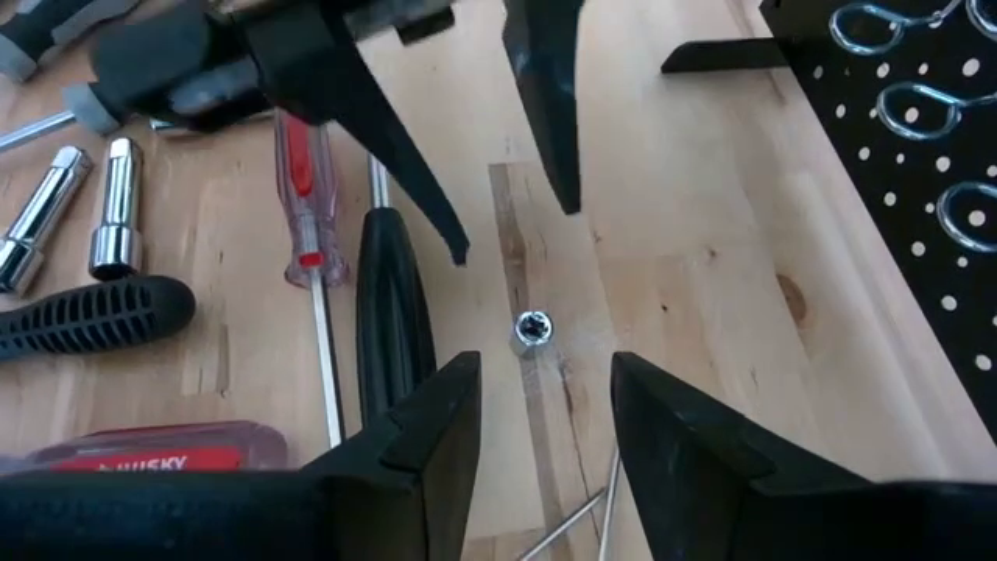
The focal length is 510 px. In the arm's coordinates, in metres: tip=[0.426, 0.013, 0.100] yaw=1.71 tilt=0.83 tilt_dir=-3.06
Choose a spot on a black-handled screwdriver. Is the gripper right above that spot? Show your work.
Black-handled screwdriver: pixel (59, 24)
Going straight down, the gripper lands at: (513, 445)
Offset right in the picture: about -0.217 m
Offset up in the picture: about 0.186 m
Picture right, in the arm's axes = (cos(yaw), sin(yaw)) = (cos(1.71), sin(1.71)) = (-0.139, 0.990)
Picture up, in the arm's axes = (-sin(yaw), cos(yaw)) = (-0.990, -0.139)
Move = offset right * picture right + offset up * picture up = -0.217 * (-0.139, 0.990) + 0.186 * (-0.990, -0.139) = (-0.154, -0.241) m
New position = tip + move = (0.426, 0.013) + (-0.154, -0.241) = (0.272, -0.228) m
Distance to move = sqrt((-0.154)^2 + (-0.241)^2) = 0.286 m
Lined up (within 0.02 m)? 0.286 >= 0.02, so no
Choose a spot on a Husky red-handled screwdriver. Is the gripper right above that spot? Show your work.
Husky red-handled screwdriver: pixel (306, 176)
Going straight down, the gripper lands at: (513, 445)
Offset right in the picture: about -0.089 m
Offset up in the picture: about 0.103 m
Picture right, in the arm's axes = (cos(yaw), sin(yaw)) = (cos(1.71), sin(1.71)) = (-0.139, 0.990)
Picture up, in the arm's axes = (-sin(yaw), cos(yaw)) = (-0.990, -0.139)
Move = offset right * picture right + offset up * picture up = -0.089 * (-0.139, 0.990) + 0.103 * (-0.990, -0.139) = (-0.090, -0.102) m
New position = tip + move = (0.426, 0.013) + (-0.090, -0.102) = (0.336, -0.089) m
Distance to move = sqrt((-0.090)^2 + (-0.102)^2) = 0.136 m
Lined up (within 0.02 m)? 0.136 >= 0.02, so no
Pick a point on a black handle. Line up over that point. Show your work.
Black handle: pixel (109, 317)
Going straight down, the gripper lands at: (513, 445)
Offset right in the picture: about -0.145 m
Offset up in the picture: about 0.037 m
Picture right, in the arm's axes = (cos(yaw), sin(yaw)) = (cos(1.71), sin(1.71)) = (-0.139, 0.990)
Picture up, in the arm's axes = (-sin(yaw), cos(yaw)) = (-0.990, -0.139)
Move = offset right * picture right + offset up * picture up = -0.145 * (-0.139, 0.990) + 0.037 * (-0.990, -0.139) = (-0.016, -0.149) m
New position = tip + move = (0.426, 0.013) + (-0.016, -0.149) = (0.410, -0.136) m
Distance to move = sqrt((-0.016)^2 + (-0.149)^2) = 0.150 m
Lined up to begin with (within 0.02 m)? 0.150 >= 0.02, so no
